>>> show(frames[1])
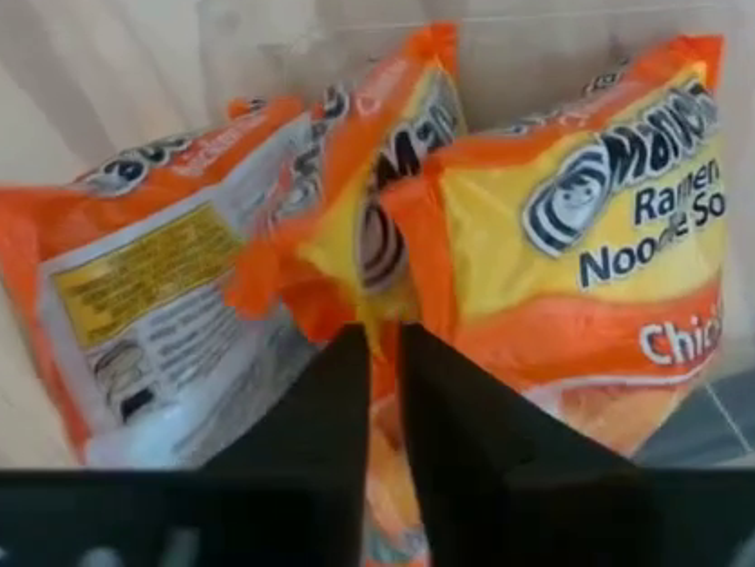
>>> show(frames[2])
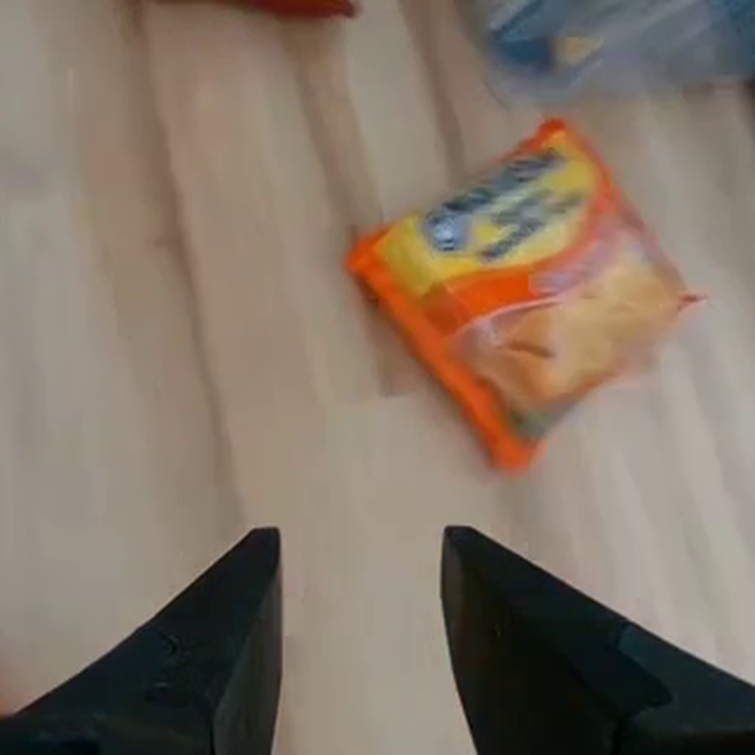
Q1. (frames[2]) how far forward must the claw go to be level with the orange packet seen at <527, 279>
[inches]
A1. About 9.1 in.

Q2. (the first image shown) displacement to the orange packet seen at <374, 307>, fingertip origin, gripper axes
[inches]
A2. You'd move 0.1 in left, 0.2 in up and 0.2 in forward.

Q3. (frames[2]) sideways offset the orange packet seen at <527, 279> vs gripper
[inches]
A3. Around 3.4 in right.

